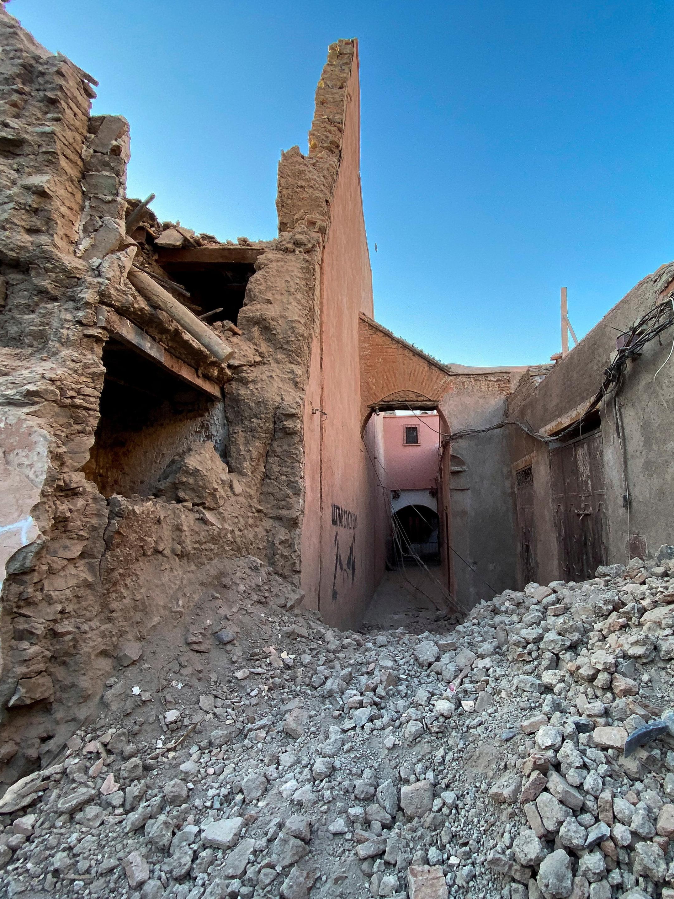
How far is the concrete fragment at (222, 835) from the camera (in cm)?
194.3
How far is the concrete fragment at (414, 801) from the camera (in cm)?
197.5
